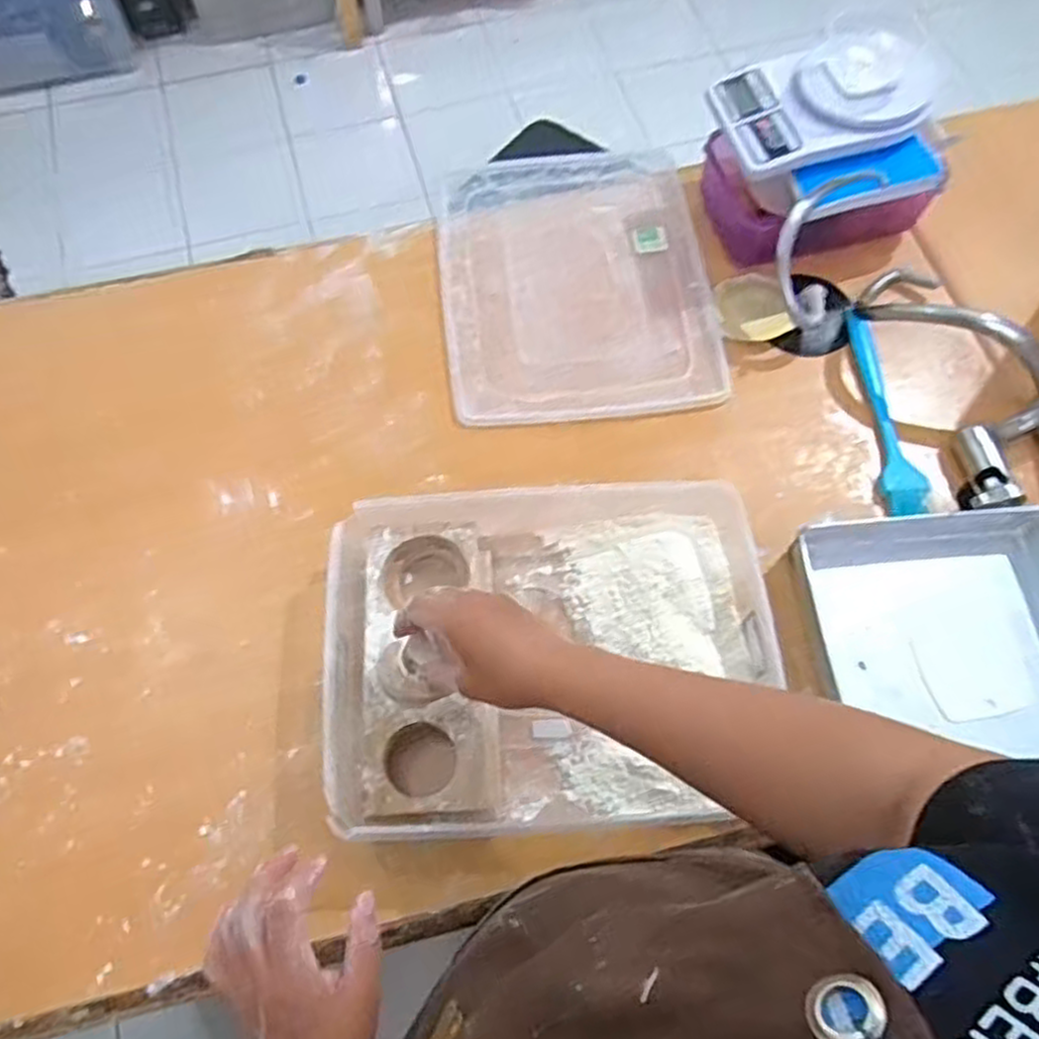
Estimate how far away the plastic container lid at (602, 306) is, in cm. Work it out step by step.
Endpoints: (440, 290), (712, 290)
Actual span: about 29.7 cm
Apparent span = 712 - 440 = 272 px
Focal length: about 740 px
Distance = focal length * actual span / apparent span = 740 * 29.7 / 272 = 80.8 cm
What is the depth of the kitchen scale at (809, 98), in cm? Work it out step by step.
Endpoints: (730, 144), (933, 57)
Actual span: about 21.2 cm
Apparent span = sqrt((933 - 730)^2 + (144 - 57)^2) = 221 px
Distance = focal length * actual span / apparent span = 740 * 21.2 / 221 = 71.0 cm
